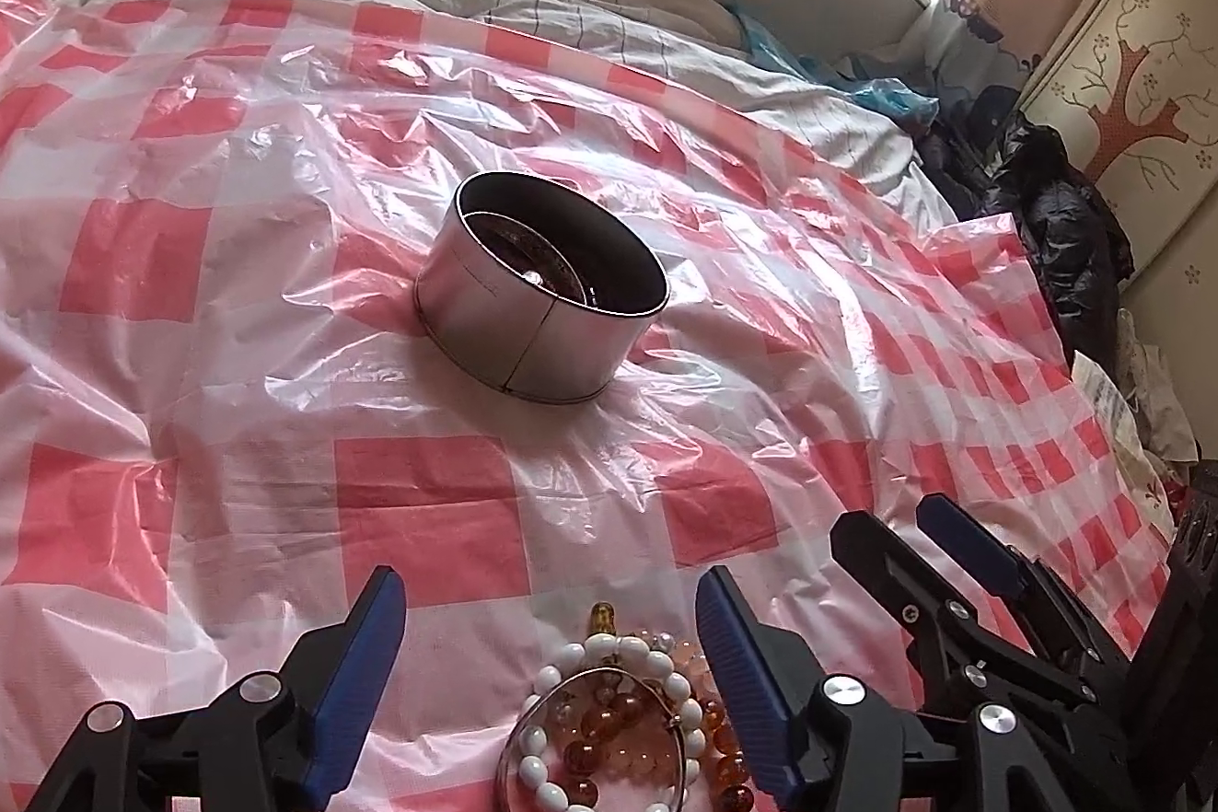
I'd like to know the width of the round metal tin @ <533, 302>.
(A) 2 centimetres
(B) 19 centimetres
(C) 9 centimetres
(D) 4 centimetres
(C)
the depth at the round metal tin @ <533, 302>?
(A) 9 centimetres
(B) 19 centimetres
(B)
